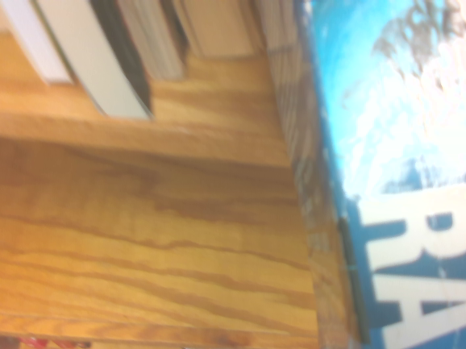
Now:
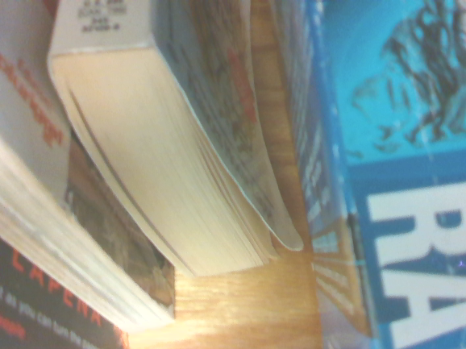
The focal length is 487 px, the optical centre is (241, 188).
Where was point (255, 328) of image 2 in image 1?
[241, 92]
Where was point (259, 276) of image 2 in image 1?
[248, 65]
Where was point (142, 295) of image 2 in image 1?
[166, 32]
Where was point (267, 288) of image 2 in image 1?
[253, 72]
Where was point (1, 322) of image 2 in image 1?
out of view
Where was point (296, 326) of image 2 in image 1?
[270, 95]
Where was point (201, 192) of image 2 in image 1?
out of view
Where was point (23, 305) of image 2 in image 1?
out of view
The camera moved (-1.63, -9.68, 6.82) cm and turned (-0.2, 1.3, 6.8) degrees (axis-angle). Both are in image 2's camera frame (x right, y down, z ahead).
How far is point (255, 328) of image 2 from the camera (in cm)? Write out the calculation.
In image 1: (241, 92)
Lens distortion: small
Corrected for the turn = (241, 92) rotated by (0.2, -1.3, -6.8) degrees = (218, 92)
Shift in y = 92 - 328 = -236 px
Pixels from centre = 92 - 188 = -96 px
Depth = (focal length * move down - pixels from centre * move ahead) / shift = (487 * (-9.68) - (-96) * 6.82) / (-236) = (-4714.16 - (-654.72)) / (-236) = -4059.44 / (-236) = 17.2 cm
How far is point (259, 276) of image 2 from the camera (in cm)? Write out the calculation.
In image 1: (248, 65)
Lens distortion: small
Corrected for the turn = (248, 65) rotated by (0.2, -1.3, -6.8) degrees = (222, 64)
Shift in y = 64 - 276 = -212 px
Pixels from centre = 64 - 188 = -124 px
Depth = (focal length * move down - pixels from centre * move ahead) / shift = (487 * (-9.68) - (-124) * 6.82) / (-212) = (-4714.16 - (-845.68)) / (-212) = -3868.48 / (-212) = 18.2 cm
